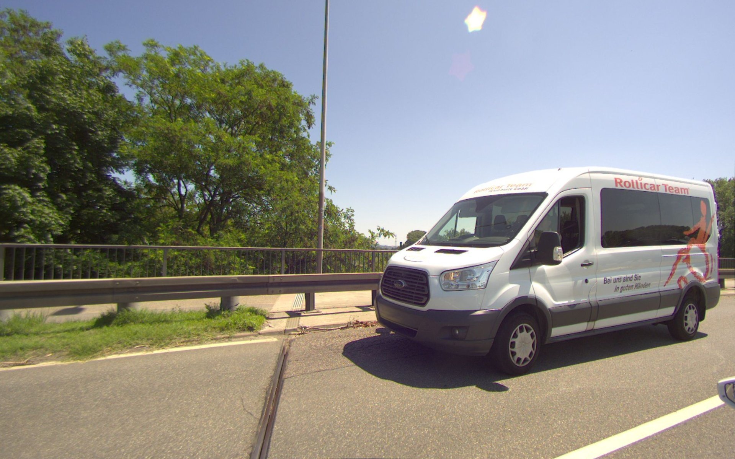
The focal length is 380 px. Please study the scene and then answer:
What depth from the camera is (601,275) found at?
4.79 m

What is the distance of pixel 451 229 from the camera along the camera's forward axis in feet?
19.2

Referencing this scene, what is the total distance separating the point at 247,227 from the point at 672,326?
9512 millimetres

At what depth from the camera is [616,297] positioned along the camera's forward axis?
490 centimetres

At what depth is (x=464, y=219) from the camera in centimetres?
595

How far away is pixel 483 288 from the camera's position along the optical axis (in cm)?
415

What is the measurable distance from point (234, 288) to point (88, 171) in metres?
8.20

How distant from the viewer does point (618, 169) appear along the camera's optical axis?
5.08 metres

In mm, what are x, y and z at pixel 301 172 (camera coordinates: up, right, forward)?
(2014, -2428, 13216)

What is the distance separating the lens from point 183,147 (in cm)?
1077

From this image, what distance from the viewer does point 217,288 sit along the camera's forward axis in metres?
5.52

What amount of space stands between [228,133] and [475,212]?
715 cm

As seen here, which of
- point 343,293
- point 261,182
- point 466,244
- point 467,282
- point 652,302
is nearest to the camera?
point 467,282

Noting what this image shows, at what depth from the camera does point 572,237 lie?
4.27 m

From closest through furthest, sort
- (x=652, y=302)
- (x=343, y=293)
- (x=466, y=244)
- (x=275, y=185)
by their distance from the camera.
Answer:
1. (x=466, y=244)
2. (x=652, y=302)
3. (x=343, y=293)
4. (x=275, y=185)

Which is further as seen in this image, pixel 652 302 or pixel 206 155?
pixel 206 155

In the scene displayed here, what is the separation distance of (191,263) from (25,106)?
6.06 meters

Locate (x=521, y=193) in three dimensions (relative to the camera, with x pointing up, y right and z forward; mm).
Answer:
(519, 2117, 5262)

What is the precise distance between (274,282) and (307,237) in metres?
4.10

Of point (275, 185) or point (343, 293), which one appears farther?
point (275, 185)

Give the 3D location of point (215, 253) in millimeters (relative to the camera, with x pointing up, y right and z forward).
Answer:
(-490, -3693, 9007)

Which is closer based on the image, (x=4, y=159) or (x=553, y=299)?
(x=553, y=299)

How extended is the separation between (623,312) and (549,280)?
5.30ft
